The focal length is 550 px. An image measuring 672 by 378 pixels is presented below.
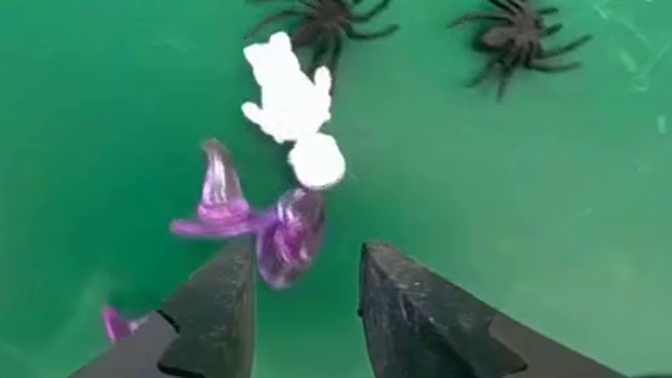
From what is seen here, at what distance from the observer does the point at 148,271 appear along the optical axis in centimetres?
12.8

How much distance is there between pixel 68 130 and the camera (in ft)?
0.399

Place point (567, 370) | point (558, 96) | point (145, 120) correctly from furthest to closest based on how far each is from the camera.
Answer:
point (558, 96) → point (145, 120) → point (567, 370)

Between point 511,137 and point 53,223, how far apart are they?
11.3 centimetres

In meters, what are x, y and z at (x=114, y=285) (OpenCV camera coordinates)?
(-0.052, 0.023, 0.126)

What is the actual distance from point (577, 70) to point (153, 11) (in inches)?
4.14

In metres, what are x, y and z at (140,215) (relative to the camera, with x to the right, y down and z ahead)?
(-0.046, 0.006, 0.126)

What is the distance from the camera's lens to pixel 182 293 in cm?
7.9

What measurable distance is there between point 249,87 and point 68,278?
0.062 m

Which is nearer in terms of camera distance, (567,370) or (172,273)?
(567,370)

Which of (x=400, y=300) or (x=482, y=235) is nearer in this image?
(x=400, y=300)

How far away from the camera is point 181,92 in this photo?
4.97 inches

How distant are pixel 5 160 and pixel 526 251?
12.9 centimetres

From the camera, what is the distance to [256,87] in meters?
0.130

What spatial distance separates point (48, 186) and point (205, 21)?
53 millimetres

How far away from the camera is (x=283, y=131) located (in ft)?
0.417

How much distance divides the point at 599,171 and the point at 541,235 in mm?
22

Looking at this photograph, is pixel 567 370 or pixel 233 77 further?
pixel 233 77

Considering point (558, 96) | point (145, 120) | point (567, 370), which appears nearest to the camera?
point (567, 370)

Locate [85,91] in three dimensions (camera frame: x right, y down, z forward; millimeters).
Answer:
(-58, -23, 122)

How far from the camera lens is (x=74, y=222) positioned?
4.85 inches

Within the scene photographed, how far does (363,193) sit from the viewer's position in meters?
0.137

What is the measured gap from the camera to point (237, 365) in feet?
0.255
